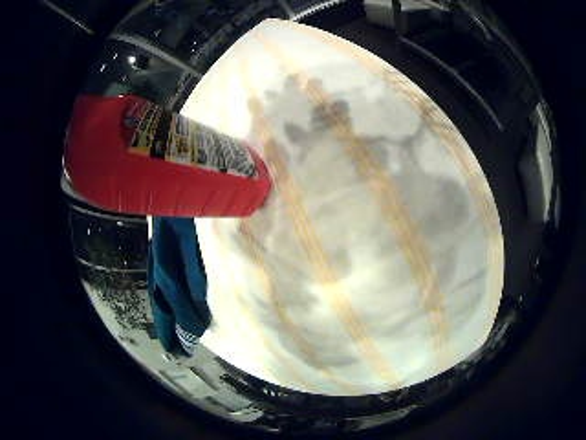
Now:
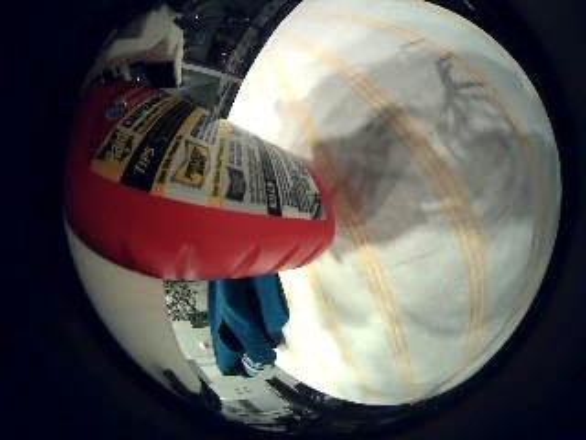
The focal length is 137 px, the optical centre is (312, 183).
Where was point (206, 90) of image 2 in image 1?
[167, 77]
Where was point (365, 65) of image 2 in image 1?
[258, 92]
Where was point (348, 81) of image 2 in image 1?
[247, 103]
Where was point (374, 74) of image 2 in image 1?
[259, 99]
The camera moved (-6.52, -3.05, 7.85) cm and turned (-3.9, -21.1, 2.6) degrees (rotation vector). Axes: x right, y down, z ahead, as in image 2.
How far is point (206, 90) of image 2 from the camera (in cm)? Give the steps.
Match in image 1: (167, 77)
Lens distortion: too large to triangulate
Depth by eye ≈ 211.4 cm
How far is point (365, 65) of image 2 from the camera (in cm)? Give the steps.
Match in image 1: (258, 92)
Lens distortion: too large to triangulate
Depth by eye ≈ 9.2 cm
